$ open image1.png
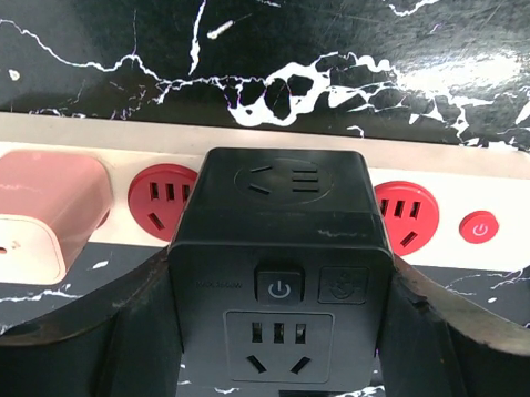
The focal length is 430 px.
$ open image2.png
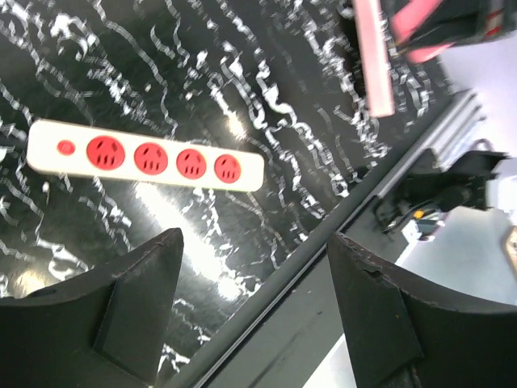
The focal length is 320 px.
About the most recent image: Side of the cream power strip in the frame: left.
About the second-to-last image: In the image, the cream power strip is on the right.
